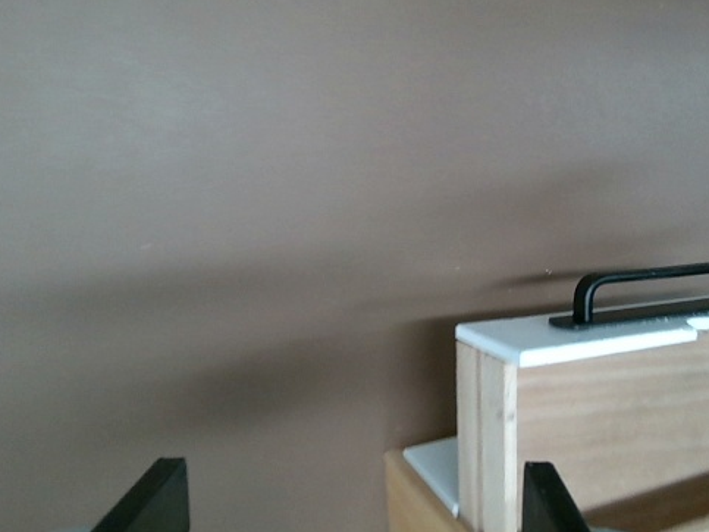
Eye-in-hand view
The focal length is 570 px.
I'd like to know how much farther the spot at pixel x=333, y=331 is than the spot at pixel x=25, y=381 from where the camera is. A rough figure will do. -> approx. 7 centimetres
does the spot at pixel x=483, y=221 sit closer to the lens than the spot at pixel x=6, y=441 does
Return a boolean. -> false
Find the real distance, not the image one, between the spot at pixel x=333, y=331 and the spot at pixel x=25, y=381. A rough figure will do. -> approx. 23 centimetres
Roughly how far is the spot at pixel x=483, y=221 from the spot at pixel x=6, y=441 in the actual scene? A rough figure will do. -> approx. 41 centimetres
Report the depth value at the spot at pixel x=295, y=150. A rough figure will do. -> approx. 45 centimetres
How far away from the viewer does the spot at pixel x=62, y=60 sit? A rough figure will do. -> approx. 39 centimetres
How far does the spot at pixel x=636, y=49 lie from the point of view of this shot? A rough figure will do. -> approx. 55 centimetres
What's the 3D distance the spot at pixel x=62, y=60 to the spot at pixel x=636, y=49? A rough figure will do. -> approx. 51 centimetres
